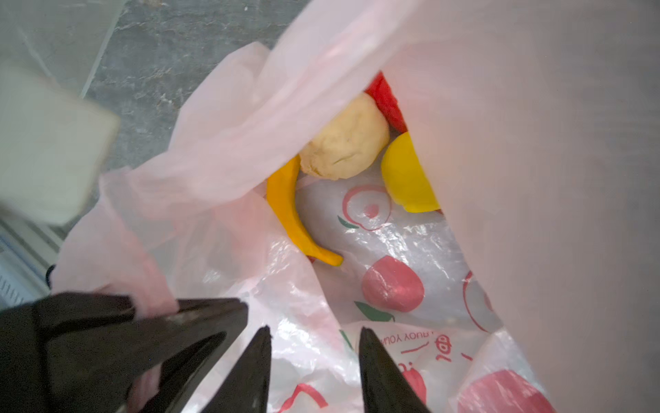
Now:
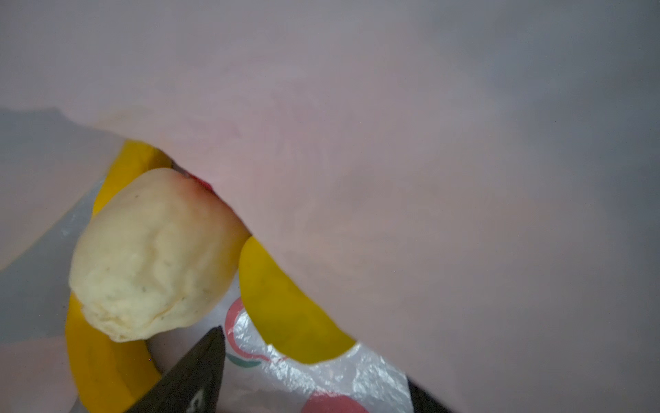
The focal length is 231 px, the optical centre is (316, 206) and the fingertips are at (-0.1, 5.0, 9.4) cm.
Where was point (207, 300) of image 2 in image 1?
[367, 161]
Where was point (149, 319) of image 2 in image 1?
[338, 159]
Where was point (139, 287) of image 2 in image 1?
[346, 138]
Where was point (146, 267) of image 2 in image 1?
[352, 130]
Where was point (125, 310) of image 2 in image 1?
[331, 149]
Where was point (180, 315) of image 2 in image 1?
[353, 163]
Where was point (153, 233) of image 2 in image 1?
[359, 114]
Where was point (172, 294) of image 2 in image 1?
[356, 149]
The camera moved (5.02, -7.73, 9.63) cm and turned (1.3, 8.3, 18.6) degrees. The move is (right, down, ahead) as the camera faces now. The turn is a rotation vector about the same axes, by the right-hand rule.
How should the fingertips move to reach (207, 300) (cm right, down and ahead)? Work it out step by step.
Same point in image 1: (367, 161)
Lens distortion: small, but non-square pixels can throw off triangulation
Depth by eye ≈ 10.4 cm
Right of the camera ≈ -4.9 cm
Down from the camera ≈ 4.0 cm
Offset = (right, down, depth) - fingertips = (-4.9, 4.0, 10.4) - (-0.1, 5.0, 9.4) = (-4.8, -1.0, 1.0) cm
Between the fingers? maybe
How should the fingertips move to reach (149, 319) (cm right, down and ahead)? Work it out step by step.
Same point in image 1: (338, 159)
Lens distortion: small, but non-square pixels can throw off triangulation
Depth by eye ≈ 9.5 cm
Right of the camera ≈ -6.9 cm
Down from the camera ≈ 4.3 cm
Offset = (right, down, depth) - fingertips = (-6.9, 4.3, 9.5) - (-0.1, 5.0, 9.4) = (-6.8, -0.7, 0.1) cm
Between the fingers? no
